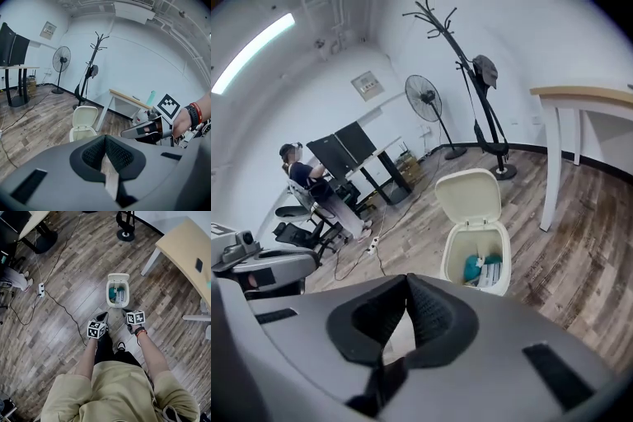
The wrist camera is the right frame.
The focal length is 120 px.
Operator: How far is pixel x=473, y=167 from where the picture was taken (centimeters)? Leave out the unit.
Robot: 165.6
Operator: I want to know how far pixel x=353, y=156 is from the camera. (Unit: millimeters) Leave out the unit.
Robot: 1350
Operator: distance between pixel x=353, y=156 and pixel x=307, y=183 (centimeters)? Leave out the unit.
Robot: 63.8
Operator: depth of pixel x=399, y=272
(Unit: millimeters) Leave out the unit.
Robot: 1023
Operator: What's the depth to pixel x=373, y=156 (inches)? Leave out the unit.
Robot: 52.4
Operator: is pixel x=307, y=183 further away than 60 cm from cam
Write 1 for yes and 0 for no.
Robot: 1
